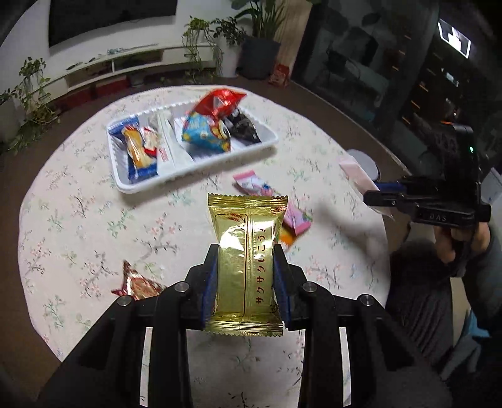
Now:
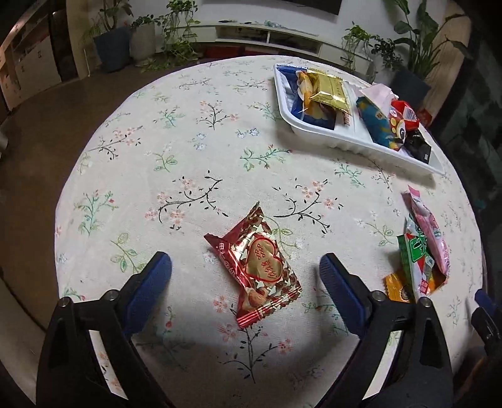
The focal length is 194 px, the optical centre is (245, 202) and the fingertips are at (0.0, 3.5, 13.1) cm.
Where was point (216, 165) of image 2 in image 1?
[97, 244]
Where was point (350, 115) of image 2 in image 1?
[166, 152]
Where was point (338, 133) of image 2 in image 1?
[158, 177]
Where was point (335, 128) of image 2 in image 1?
[157, 171]
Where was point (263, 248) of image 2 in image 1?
[138, 283]
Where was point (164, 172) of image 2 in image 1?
[74, 265]
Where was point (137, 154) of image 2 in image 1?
[54, 261]
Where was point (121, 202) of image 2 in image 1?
[65, 297]
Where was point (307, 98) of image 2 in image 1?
[134, 154]
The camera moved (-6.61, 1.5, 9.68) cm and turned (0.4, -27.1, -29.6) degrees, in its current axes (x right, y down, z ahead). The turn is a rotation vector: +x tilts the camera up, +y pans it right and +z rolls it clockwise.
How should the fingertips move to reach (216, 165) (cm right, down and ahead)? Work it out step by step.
In image 1: (97, 244)
Lens distortion: too large to triangulate
Estimated depth ~ 17.9 cm
Right of the camera = (x - centre x) * depth / focal length = (216 - 245) * 17.9 / 194 = -2.7 cm
Down from the camera = (y - centre y) * depth / focal length = (165 - 202) * 17.9 / 194 = -3.4 cm
Offset = (right, down, depth) - fingertips = (-2.7, -3.4, 17.9) - (0.0, 3.5, 13.1) = (-2.7, -6.9, 4.8) cm
Would closing now pinch that exact spot? no
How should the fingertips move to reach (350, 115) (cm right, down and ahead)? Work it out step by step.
In image 1: (166, 152)
Lens distortion: too large to triangulate
Estimated depth ~ 19.3 cm
Right of the camera ~ 12.8 cm
Down from the camera ~ -10.6 cm
Offset = (right, down, depth) - fingertips = (12.8, -10.6, 19.3) - (0.0, 3.5, 13.1) = (12.8, -14.1, 6.2) cm
Would closing now pinch that exact spot? no
